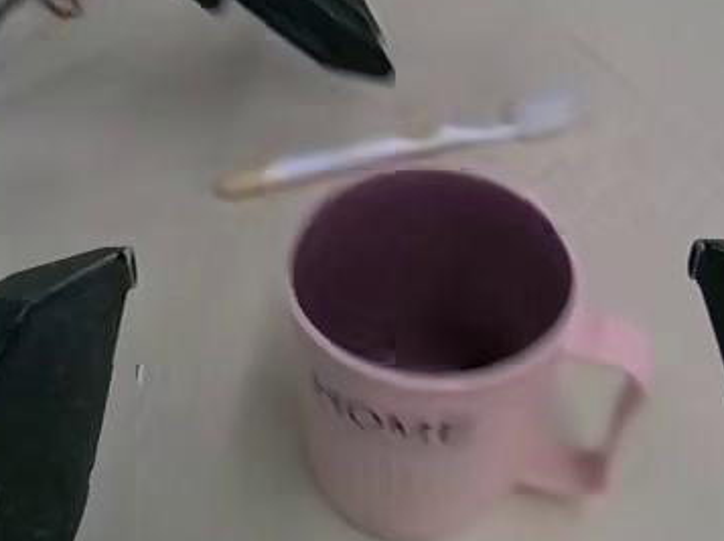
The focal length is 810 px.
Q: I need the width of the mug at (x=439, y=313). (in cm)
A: I'd estimate 9.4 cm.
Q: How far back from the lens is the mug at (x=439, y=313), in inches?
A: About 10.7 in.
